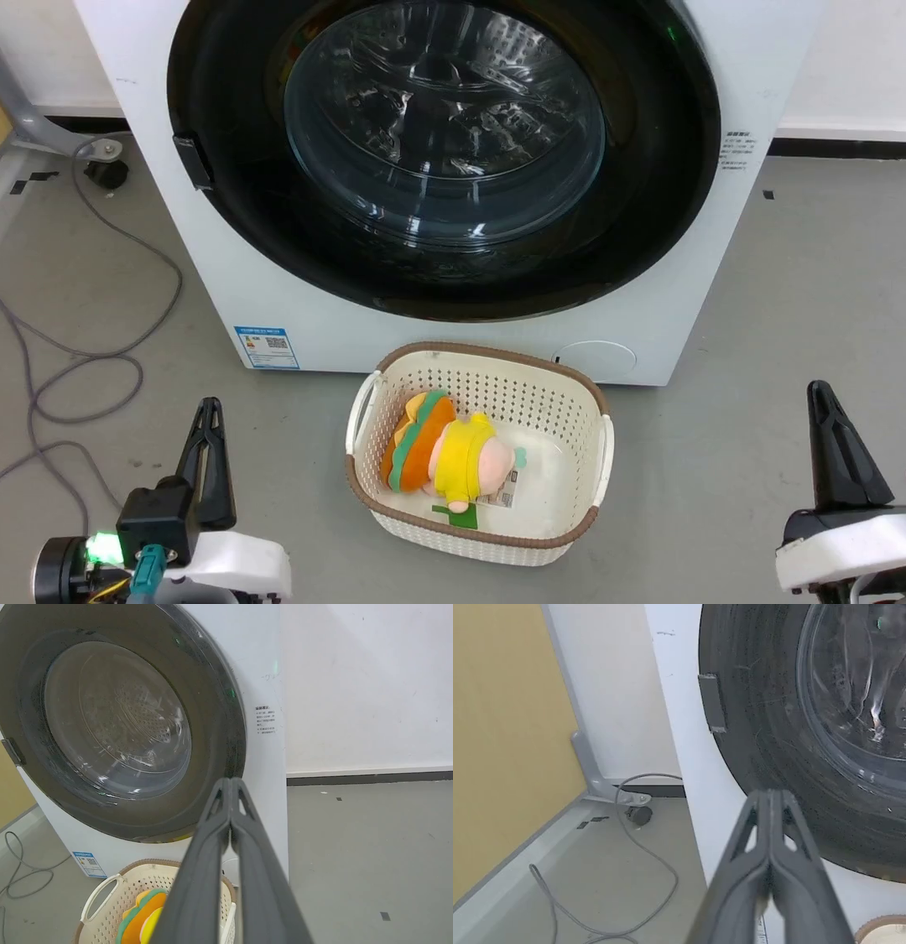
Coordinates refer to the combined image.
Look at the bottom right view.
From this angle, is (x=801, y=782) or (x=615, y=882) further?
(x=615, y=882)

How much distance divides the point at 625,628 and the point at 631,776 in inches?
17.19

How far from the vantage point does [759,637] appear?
374 mm

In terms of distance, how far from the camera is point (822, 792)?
1.387 feet

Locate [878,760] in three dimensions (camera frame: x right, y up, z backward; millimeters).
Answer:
(240, 17, -433)

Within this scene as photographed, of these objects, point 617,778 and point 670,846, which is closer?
point 670,846

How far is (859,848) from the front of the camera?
1.392ft

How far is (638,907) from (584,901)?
13.6 cm

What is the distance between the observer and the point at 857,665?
1.308ft

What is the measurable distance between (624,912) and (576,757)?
0.51m

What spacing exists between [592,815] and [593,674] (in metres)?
0.42

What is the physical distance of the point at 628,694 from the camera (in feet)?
3.68

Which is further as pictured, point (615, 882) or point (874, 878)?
point (615, 882)

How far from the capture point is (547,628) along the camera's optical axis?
3.517 feet

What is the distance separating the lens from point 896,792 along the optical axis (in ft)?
1.39

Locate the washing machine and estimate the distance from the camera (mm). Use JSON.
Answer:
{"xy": [672, 663], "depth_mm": 433}

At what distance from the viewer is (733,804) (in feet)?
1.63

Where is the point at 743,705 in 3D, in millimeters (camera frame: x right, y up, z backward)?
(65, 72, -403)
